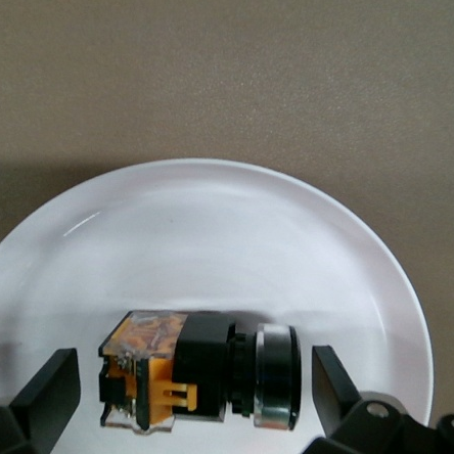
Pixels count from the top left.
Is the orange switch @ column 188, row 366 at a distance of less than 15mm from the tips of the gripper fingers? no
